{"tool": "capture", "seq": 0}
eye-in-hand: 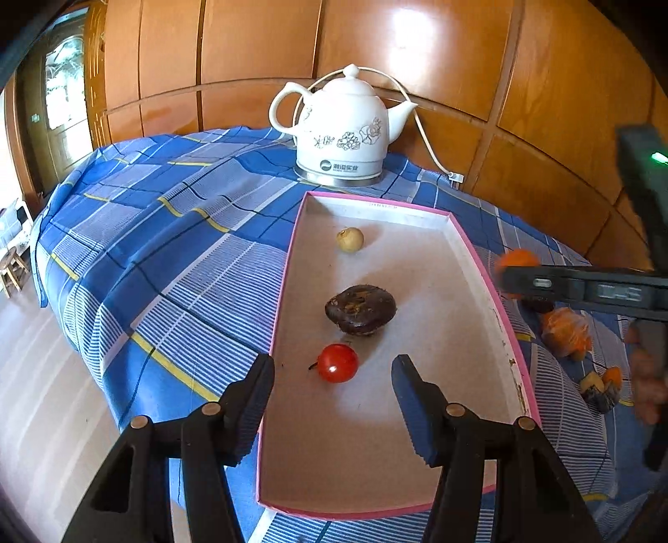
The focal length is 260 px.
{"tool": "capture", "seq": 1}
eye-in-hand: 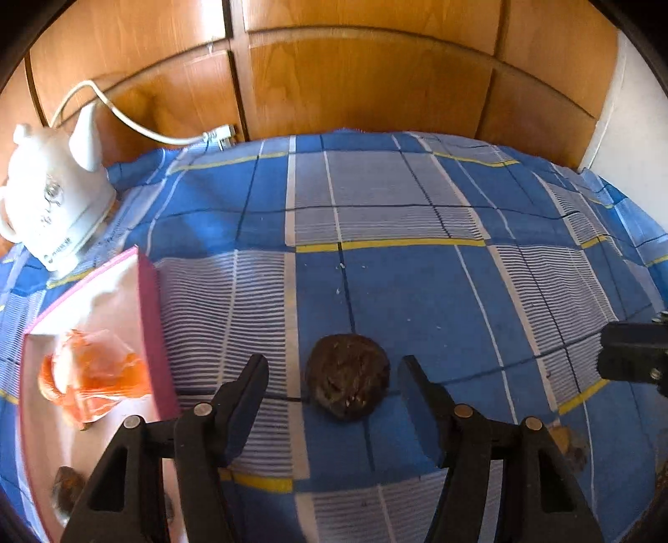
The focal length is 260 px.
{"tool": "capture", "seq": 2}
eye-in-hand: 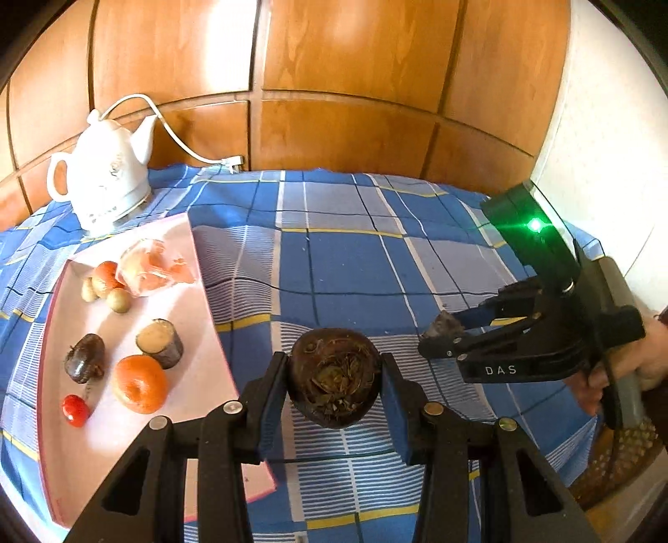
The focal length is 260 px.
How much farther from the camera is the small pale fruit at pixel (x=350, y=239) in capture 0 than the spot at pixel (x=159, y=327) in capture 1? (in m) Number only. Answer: 0.105
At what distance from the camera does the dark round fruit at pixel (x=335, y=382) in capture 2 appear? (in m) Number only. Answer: 0.100
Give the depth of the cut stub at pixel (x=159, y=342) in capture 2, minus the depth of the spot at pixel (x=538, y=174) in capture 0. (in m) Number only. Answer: -0.218
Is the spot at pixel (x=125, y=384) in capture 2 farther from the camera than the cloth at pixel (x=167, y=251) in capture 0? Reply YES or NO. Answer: NO
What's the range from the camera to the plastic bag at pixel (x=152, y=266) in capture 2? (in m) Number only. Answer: 0.183
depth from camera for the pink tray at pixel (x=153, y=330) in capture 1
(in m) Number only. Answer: 0.128
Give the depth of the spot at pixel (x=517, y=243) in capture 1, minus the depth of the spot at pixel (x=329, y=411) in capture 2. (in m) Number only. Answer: 0.102
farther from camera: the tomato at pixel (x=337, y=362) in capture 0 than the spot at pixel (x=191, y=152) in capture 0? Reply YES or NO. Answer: NO
